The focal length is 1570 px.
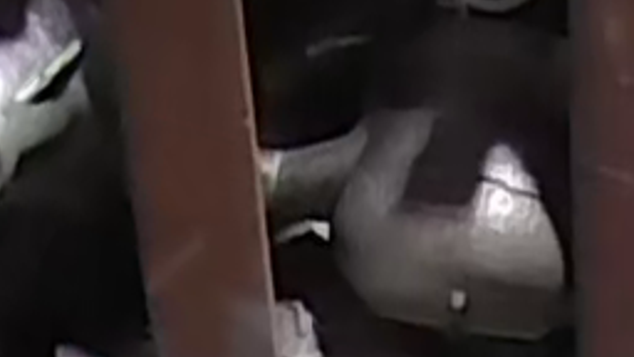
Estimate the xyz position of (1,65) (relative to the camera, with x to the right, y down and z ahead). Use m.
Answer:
(-0.086, -0.031, 0.434)

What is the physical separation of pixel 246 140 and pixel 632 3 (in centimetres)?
11.6

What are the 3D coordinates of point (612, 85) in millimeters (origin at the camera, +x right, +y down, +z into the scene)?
(80, -25, 421)

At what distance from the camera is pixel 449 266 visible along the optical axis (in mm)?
442

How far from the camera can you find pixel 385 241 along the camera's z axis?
17.57 inches

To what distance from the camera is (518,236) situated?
1.446 feet

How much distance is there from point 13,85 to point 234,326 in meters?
0.101

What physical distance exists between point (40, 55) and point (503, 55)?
13.1cm

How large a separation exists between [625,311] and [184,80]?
14.5cm

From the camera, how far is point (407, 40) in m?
0.465

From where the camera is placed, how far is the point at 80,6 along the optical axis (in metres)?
0.442

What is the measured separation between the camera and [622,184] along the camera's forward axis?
43.0 cm

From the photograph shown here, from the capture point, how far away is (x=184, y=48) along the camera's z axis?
1.391 feet

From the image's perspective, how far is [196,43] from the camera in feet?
1.389

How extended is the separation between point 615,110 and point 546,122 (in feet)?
0.092

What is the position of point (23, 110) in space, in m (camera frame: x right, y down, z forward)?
(-0.079, -0.018, 0.426)

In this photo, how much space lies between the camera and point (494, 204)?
44.2cm

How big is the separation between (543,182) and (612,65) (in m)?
0.043
